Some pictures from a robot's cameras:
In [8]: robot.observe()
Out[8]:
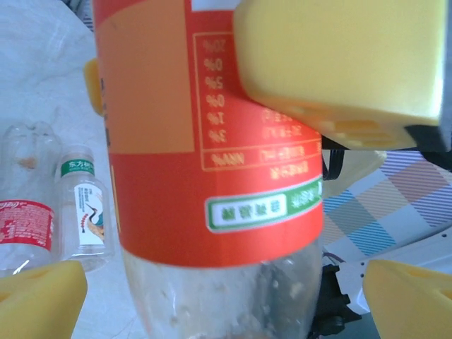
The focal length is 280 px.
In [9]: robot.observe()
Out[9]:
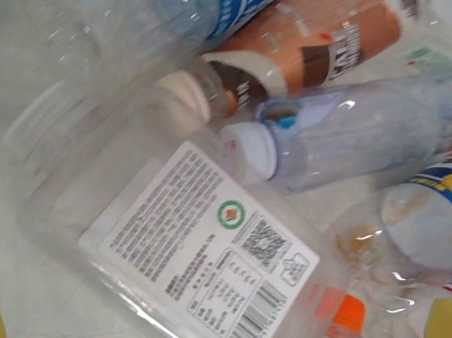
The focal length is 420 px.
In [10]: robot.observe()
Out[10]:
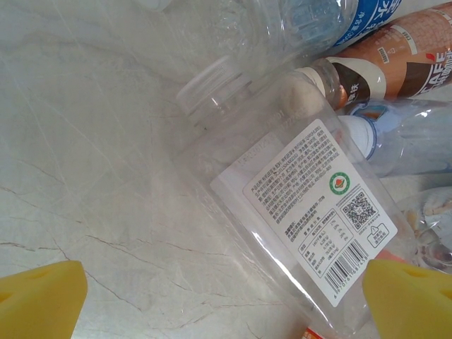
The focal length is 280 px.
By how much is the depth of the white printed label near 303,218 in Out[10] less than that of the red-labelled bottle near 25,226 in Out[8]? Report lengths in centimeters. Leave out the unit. 11.1
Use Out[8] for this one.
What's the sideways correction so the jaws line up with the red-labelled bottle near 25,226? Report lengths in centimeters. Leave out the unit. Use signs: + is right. -18.4
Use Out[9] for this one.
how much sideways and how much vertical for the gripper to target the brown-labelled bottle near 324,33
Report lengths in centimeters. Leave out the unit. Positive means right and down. 5.9, -3.7
